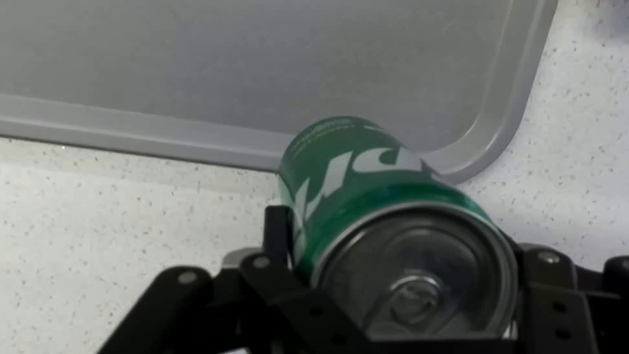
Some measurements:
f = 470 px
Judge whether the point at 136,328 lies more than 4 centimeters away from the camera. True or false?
true
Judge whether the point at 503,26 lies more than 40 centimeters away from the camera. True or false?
false
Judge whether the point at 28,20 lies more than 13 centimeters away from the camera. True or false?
true
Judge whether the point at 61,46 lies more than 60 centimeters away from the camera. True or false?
false
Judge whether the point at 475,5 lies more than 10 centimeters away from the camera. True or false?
true
